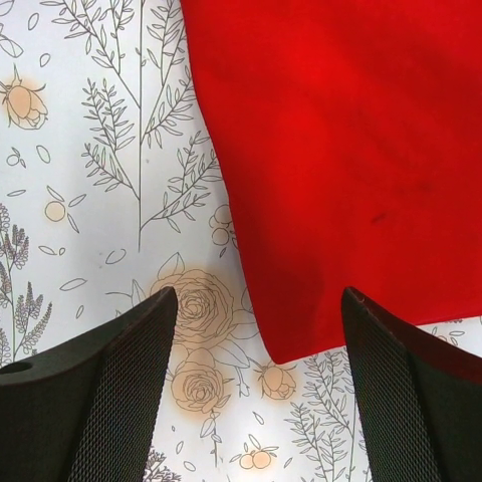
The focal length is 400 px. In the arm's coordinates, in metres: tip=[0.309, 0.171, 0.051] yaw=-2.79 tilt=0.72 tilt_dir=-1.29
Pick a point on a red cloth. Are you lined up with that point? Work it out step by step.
Red cloth: at (398, 140)
Going straight down, the gripper lands at: (254, 276)
Offset right in the picture ≈ 0.063 m
Offset up in the picture ≈ 0.061 m
Picture right, in the arm's axes = (cos(yaw), sin(yaw)) = (cos(-2.79), sin(-2.79)) = (-0.939, -0.344)
Picture up, in the arm's axes = (-sin(yaw), cos(yaw)) = (0.344, -0.939)
Move = offset right × picture right + offset up × picture up = 0.063 × (-0.939, -0.344) + 0.061 × (0.344, -0.939) = (-0.038, -0.079) m
New position = tip + move = (0.309, 0.171) + (-0.038, -0.079) = (0.271, 0.092) m
Distance to move = √((-0.038)² + (-0.079)²) = 0.088 m
Lined up (within 0.02 m)? 0.088 ≥ 0.02, so no
